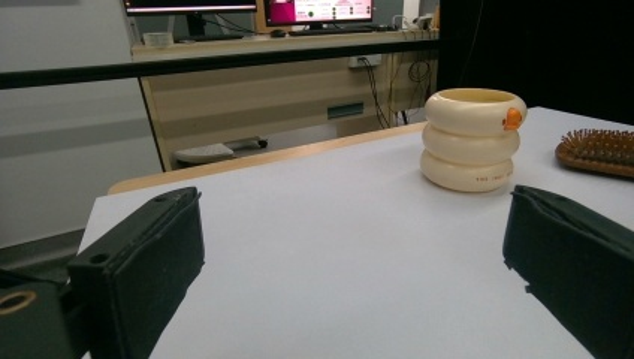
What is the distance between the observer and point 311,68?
4.943 ft

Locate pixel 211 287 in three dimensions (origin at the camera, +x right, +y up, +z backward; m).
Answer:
(-0.080, -0.082, -0.245)

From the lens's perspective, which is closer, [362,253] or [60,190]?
[362,253]

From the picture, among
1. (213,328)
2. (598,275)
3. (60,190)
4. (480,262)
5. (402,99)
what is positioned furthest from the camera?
(402,99)

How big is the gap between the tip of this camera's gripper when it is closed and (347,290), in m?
0.145

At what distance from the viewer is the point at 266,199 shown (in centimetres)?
36.8

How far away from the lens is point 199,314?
0.727 feet

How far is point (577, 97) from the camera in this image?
50.54 inches

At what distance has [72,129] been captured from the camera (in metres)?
1.194

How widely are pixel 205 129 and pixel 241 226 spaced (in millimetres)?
1225

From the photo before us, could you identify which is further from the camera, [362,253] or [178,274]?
[362,253]

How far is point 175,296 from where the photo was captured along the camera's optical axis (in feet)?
0.254

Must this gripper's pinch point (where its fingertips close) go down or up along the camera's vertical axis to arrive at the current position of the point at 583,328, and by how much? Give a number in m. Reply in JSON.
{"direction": "down", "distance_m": 0.025}

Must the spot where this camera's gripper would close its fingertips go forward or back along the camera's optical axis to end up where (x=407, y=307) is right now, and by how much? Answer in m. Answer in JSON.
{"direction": "forward", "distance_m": 0.108}

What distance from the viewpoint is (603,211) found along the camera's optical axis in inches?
12.50

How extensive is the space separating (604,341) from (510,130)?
0.300m

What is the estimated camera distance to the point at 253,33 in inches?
68.08

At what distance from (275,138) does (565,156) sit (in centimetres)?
212.1

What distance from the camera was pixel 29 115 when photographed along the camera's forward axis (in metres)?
1.129

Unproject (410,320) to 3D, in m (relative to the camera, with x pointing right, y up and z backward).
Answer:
(0.061, -0.092, -0.211)

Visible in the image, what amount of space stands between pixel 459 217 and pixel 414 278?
10.6 centimetres

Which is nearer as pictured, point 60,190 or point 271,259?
point 271,259

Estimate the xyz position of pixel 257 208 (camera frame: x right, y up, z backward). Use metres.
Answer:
(-0.064, -0.031, -0.351)

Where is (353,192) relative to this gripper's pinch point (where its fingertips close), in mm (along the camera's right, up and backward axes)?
(32, -7, -262)

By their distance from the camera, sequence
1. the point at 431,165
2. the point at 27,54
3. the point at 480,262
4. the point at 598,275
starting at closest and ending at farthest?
1. the point at 598,275
2. the point at 480,262
3. the point at 431,165
4. the point at 27,54

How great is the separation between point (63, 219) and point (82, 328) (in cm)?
159.4

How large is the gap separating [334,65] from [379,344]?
149.8 centimetres
